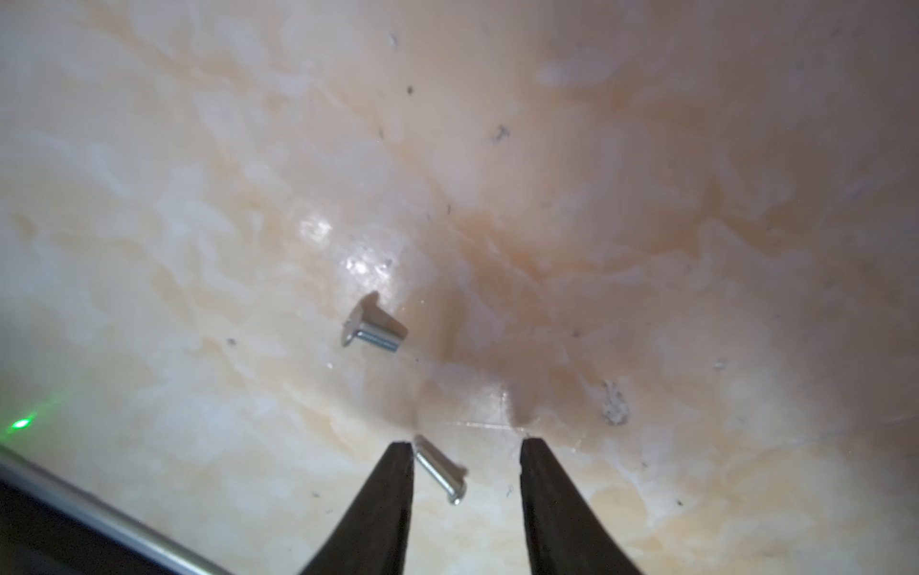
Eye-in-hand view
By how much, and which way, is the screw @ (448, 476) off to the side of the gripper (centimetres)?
left 0.5
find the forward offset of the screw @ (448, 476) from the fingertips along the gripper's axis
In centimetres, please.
1.0
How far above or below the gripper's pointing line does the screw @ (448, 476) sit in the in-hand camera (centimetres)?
down 1.8
